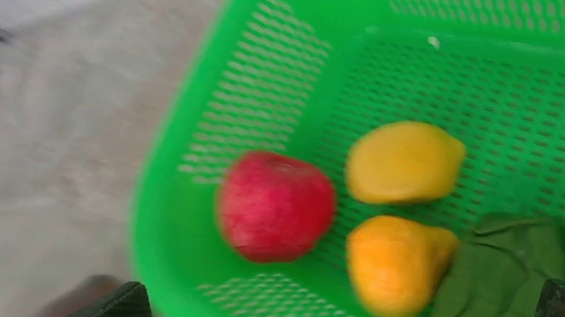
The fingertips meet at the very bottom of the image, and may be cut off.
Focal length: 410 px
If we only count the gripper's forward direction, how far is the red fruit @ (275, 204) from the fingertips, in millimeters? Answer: That'd be 123 mm.
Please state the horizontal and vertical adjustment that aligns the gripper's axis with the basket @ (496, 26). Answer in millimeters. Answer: In gripper coordinates, pointing the fingers straight at the basket @ (496, 26) calls for a shift of 98 mm right and 36 mm up.
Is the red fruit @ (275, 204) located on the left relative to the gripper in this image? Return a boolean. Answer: True
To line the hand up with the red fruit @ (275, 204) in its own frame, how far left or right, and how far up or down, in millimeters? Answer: It's 36 mm left and 52 mm down in the gripper's frame.
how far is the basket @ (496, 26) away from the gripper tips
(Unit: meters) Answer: I estimate 0.220 m.
